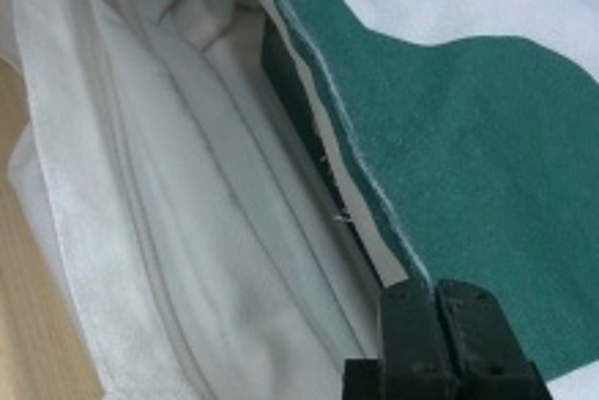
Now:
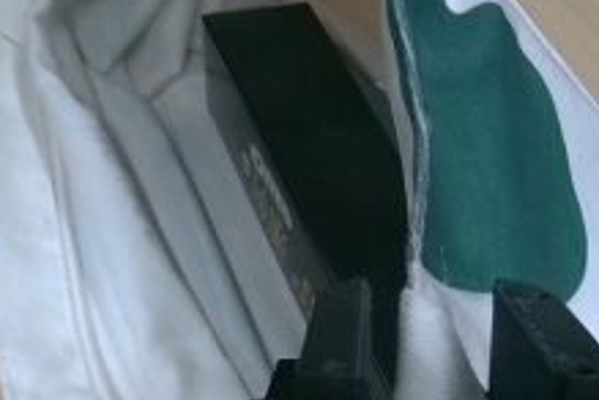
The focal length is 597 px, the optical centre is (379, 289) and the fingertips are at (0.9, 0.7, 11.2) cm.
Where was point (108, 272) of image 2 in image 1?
[183, 238]
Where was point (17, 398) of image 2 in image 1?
[114, 376]
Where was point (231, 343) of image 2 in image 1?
[318, 321]
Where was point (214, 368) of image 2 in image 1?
[306, 350]
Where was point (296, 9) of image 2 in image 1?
out of view
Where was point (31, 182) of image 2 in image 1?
[92, 128]
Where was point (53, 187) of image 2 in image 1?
[113, 139]
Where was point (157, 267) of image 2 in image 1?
[241, 233]
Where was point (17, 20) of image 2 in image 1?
out of view
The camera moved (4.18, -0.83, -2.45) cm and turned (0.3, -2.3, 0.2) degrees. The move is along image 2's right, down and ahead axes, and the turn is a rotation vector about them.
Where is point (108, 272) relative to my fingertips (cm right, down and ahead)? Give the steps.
Same point in image 1: (183, 238)
Lens distortion: small
Without the rotation = (183, 238) rotated by (-0.3, 2.3, -0.2) degrees = (209, 242)
Parallax in x = 209 − 108 = 101 px
Pixels from centre = 209 − 379 = -170 px
Depth = (focal length × move right − pixels from centre × move ahead) ÷ parallax = (597 × 4.18 − (-170) × (-2.45)) ÷ 101 = (2495.46 − 416.5) ÷ 101 = 2078.96 ÷ 101 = 20.6 cm
Right of the camera = (x − centre x) × depth ÷ focal length = (108 − 379) × 20.6 ÷ 597 = -9.4 cm
Down from the camera = (y − centre y) × depth ÷ focal length = (272 − 289) × 20.6 ÷ 597 = -0.6 cm
Offset = (right, down, depth) − fingertips = (-9.4, -0.6, 20.6) − (0.9, 0.7, 11.2) = (-10.3, -1.3, 9.4) cm
Would closing now pinch that exact spot? no
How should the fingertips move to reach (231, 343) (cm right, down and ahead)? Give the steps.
Same point in image 1: (318, 321)
Lens distortion: small
Without the rotation = (318, 321) rotated by (-0.3, 2.3, -0.2) degrees = (342, 324)
Parallax in x = 342 − 231 = 111 px
Pixels from centre = 342 − 379 = -37 px
Depth = (focal length × move right − pixels from centre × move ahead) ÷ parallax = (597 × 4.18 − (-37) × (-2.45)) ÷ 111 = (2495.46 − 90.65) ÷ 111 = 2404.81 ÷ 111 = 21.7 cm
Right of the camera = (x − centre x) × depth ÷ focal length = (231 − 379) × 21.7 ÷ 597 = -5.4 cm
Down from the camera = (y − centre y) × depth ÷ focal length = (343 − 289) × 21.7 ÷ 597 = 2.0 cm
Offset = (right, down, depth) − fingertips = (-5.4, 2.0, 21.7) − (0.9, 0.7, 11.2) = (-6.3, 1.3, 10.5) cm
Would closing now pinch that exact spot? no
